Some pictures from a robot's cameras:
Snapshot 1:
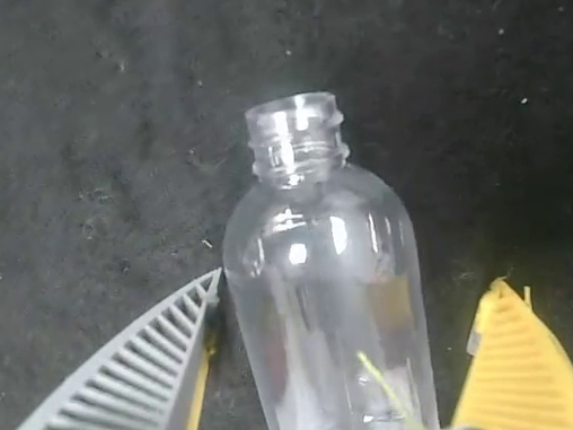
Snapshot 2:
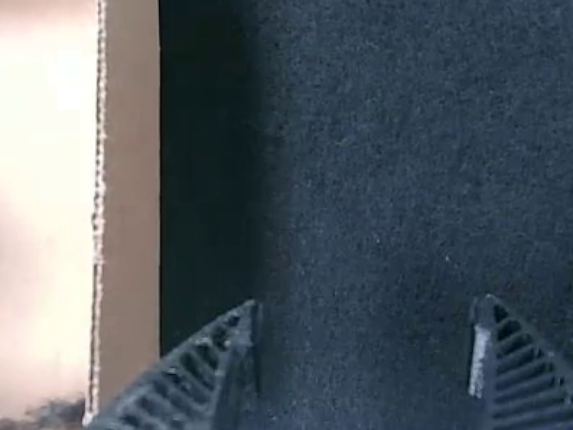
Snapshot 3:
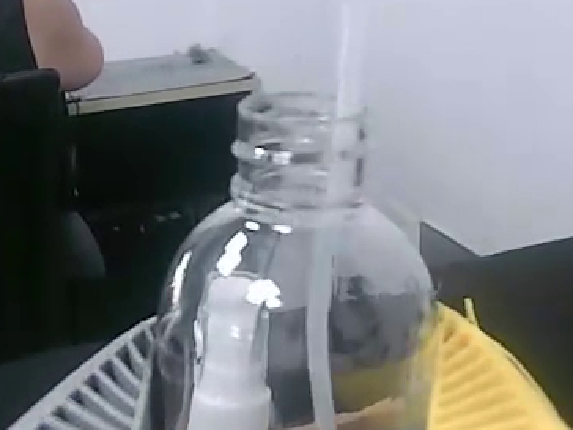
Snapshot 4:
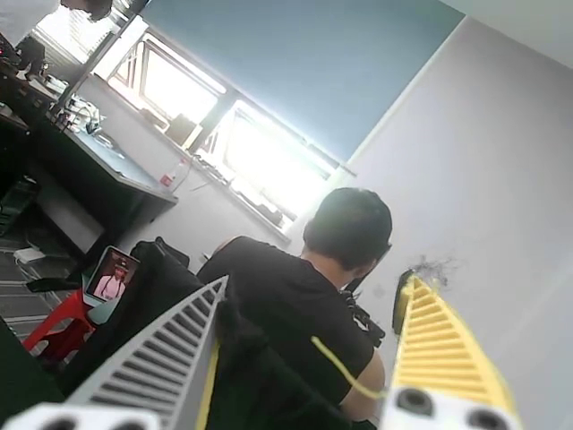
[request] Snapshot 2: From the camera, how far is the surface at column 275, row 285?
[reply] 6.8 inches.
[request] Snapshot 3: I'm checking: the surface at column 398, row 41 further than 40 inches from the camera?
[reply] Yep.
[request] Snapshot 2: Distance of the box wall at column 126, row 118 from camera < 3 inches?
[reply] Nope.
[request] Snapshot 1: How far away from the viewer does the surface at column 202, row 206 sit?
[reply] 5.3 inches.
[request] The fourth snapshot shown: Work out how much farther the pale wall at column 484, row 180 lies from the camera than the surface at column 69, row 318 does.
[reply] 11.2 inches.
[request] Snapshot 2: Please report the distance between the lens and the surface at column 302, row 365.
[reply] 6.6 inches.
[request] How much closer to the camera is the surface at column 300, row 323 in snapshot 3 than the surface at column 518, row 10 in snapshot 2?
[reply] 3.3 inches.
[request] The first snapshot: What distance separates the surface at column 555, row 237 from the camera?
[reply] 5.0 inches.
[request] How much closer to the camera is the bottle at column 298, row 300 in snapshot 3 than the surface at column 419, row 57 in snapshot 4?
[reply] 63.3 inches.
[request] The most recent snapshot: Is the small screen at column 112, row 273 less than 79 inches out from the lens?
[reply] Yep.
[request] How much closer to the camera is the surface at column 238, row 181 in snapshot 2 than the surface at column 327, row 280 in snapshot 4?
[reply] 23.0 inches.
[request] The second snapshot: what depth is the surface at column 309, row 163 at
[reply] 7.1 inches.
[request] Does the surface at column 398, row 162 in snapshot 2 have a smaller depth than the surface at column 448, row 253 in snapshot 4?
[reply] Yep.
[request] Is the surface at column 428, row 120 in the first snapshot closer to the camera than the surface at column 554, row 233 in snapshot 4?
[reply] Yep.
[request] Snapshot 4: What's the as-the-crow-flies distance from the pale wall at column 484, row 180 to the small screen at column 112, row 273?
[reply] 54.6 inches.
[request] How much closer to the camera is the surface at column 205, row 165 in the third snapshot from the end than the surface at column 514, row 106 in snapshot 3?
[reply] 39.7 inches.
